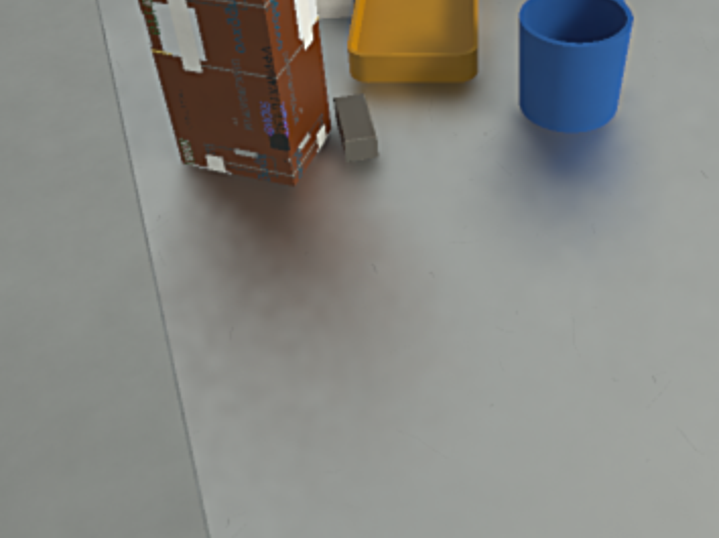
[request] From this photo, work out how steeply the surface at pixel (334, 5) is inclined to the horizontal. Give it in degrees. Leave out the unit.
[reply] 88
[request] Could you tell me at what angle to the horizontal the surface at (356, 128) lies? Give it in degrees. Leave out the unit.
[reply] 2
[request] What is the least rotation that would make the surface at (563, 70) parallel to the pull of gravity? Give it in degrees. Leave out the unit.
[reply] 2
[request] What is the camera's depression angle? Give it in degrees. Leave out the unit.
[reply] 46
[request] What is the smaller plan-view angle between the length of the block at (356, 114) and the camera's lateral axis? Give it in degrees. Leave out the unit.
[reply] 80
